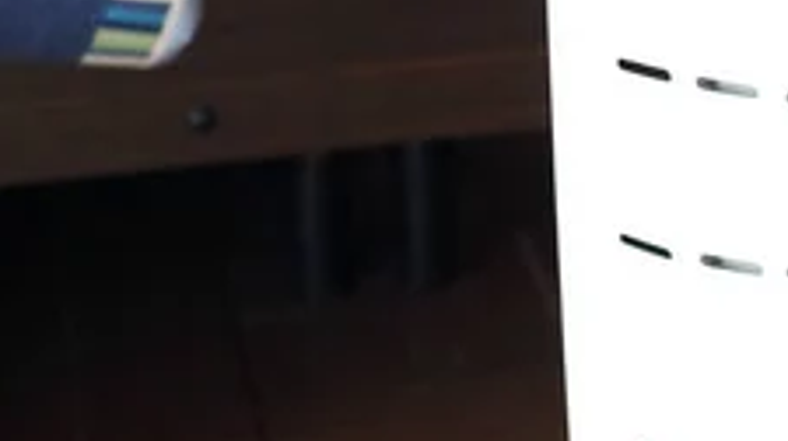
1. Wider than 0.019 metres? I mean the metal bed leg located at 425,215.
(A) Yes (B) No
A
